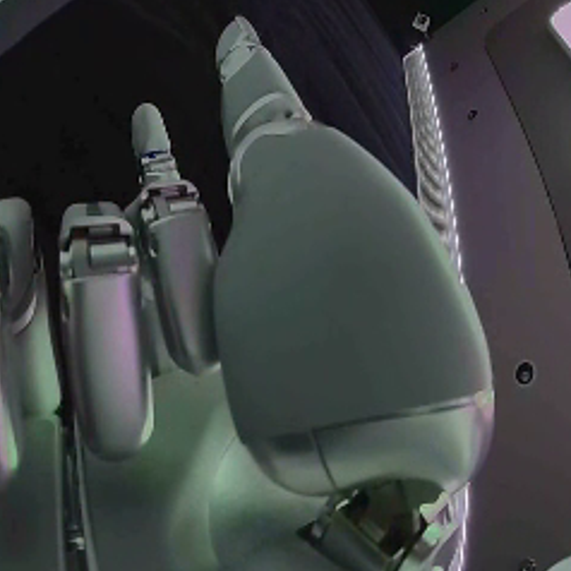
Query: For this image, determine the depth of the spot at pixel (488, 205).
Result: ~66.1 inches
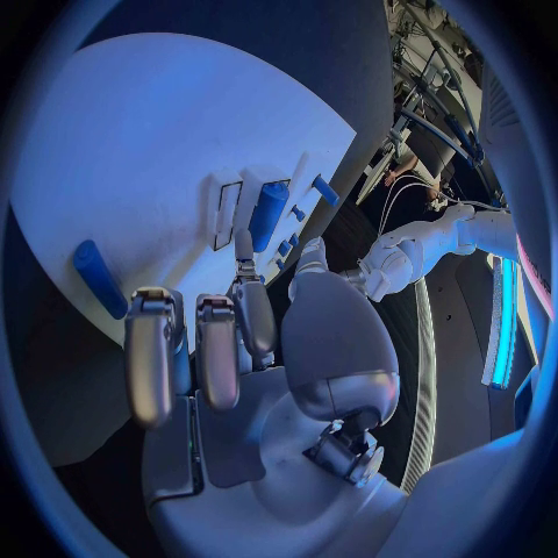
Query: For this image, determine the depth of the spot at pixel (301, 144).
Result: ~5.6 inches
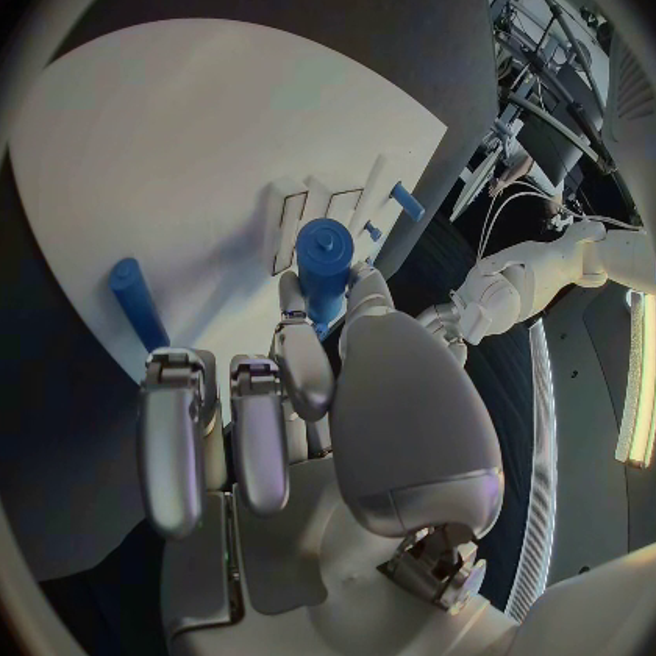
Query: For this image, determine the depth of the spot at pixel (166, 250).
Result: ~3.3 inches
